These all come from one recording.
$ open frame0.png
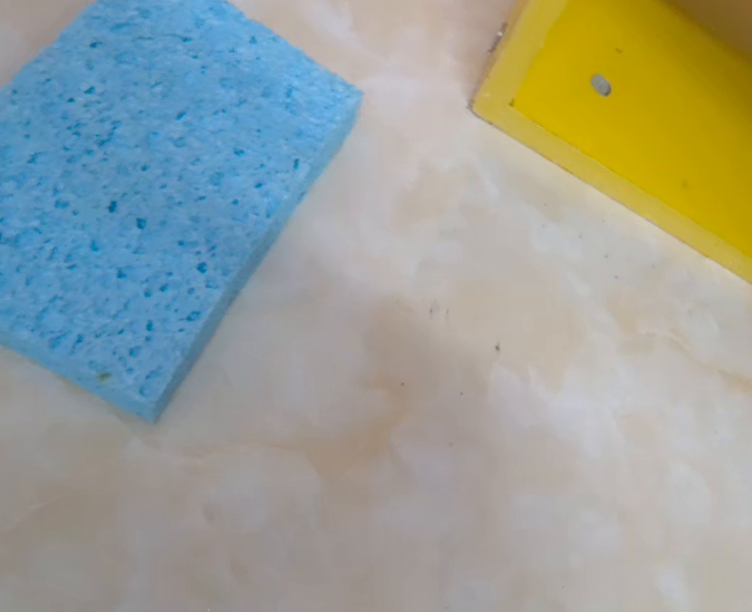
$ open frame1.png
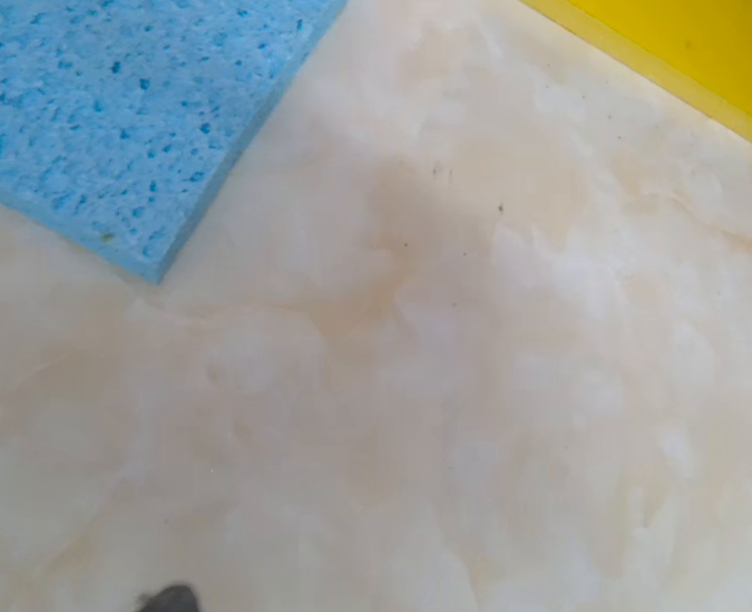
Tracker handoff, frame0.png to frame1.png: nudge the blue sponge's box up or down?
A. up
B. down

A.

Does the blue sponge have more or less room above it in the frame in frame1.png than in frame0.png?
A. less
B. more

A.

